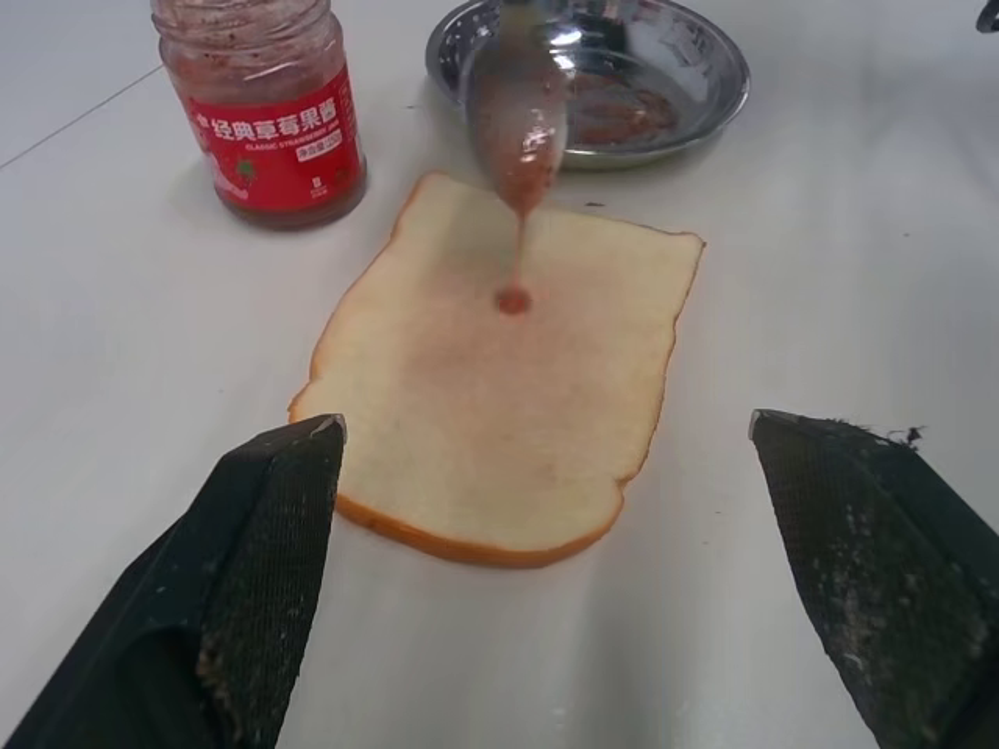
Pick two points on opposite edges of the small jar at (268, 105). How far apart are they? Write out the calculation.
Physical size ~ 5.3 cm
Edges: (189, 120), (349, 91)
Apparent size = sqrt((349 - 189)**2 + (120 - 91)**2) = 163 px
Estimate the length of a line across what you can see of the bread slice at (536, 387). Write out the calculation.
Physical size ~ 10.3 cm
Edges: (324, 332), (658, 419)
Apparent size = sqrt((658 - 324)**2 + (419 - 332)**2) = 345 px
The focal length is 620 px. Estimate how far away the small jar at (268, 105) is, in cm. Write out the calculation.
Depth = focal length * physical size / apparent size = 620 * 5.3 / 163 = 20.2 cm
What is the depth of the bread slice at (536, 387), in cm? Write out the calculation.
Depth = focal length * physical size / apparent size = 620 * 10.3 / 345 = 18.5 cm
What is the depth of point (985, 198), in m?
0.257
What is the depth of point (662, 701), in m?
0.142
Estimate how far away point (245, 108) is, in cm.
19.4
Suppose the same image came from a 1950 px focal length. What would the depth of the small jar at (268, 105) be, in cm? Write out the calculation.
Depth = focal length * physical size / apparent size = 1950 * 5.3 / 163 = 63.4 cm
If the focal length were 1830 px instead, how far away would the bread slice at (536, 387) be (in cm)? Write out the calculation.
Depth = focal length * physical size / apparent size = 1830 * 10.3 / 345 = 54.6 cm
